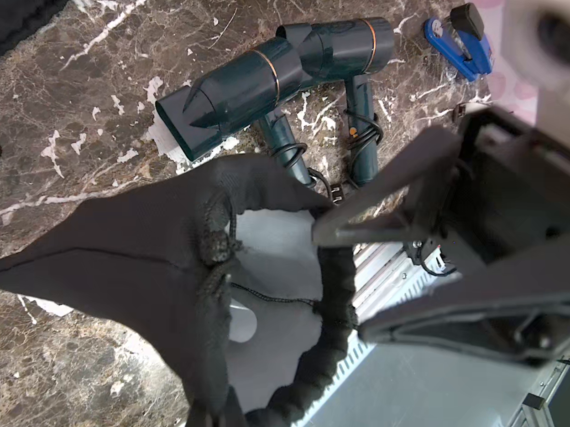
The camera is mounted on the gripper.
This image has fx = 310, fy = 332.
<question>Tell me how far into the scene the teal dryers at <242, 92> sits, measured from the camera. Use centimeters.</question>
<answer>Estimated at 31.6 cm.</answer>
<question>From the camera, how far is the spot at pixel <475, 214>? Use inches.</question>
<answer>Roughly 7.2 in from the viewpoint.</answer>
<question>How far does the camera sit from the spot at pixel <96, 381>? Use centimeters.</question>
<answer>I'd estimate 27.4 cm.</answer>
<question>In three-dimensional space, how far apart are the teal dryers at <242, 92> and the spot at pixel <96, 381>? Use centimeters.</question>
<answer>About 31.7 cm.</answer>
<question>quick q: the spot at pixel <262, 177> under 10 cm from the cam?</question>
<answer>no</answer>
